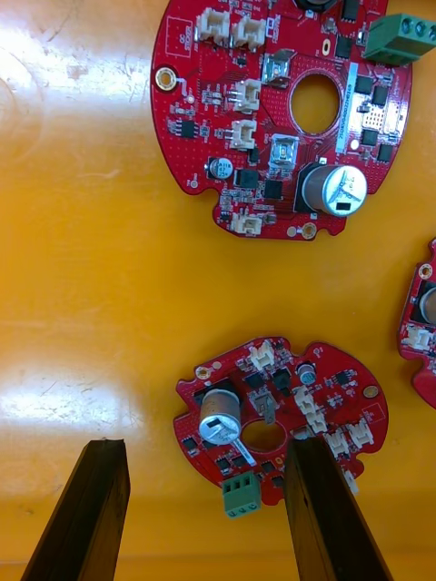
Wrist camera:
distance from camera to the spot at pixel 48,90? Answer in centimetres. 11.6 centimetres
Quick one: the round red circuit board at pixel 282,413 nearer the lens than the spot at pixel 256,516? Yes
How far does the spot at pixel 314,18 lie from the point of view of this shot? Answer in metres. 0.109 metres
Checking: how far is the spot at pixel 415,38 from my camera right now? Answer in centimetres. 10.5 centimetres
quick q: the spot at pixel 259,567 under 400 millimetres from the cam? Yes
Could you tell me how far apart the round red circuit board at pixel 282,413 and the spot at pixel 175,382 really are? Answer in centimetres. 4.7 centimetres
